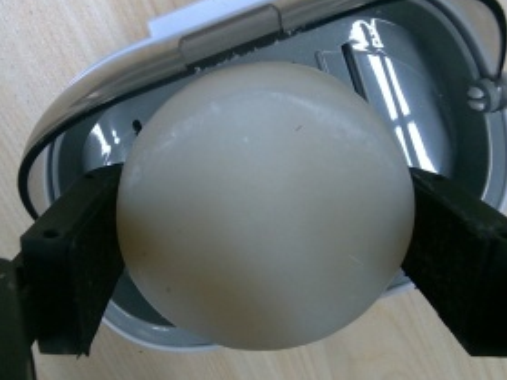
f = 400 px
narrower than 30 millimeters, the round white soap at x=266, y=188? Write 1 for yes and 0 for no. 0
